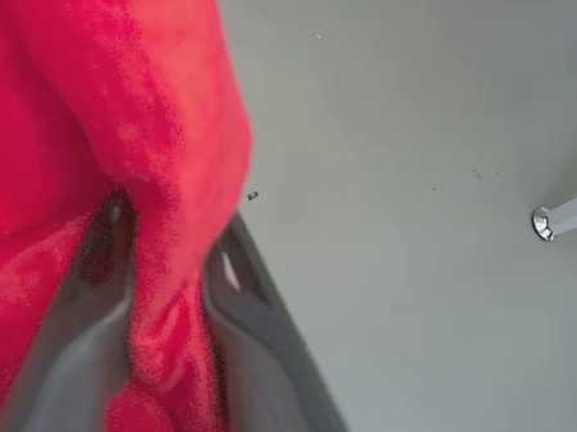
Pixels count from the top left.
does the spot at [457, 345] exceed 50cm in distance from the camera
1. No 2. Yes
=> 2
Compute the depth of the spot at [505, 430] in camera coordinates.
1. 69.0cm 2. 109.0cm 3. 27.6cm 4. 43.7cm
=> 1
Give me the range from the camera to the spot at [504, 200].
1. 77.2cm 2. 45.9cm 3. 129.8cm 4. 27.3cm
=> 1
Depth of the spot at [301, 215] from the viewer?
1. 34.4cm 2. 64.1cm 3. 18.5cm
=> 2
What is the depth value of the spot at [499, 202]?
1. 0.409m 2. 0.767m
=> 2
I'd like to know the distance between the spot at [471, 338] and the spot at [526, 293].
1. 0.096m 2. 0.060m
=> 1
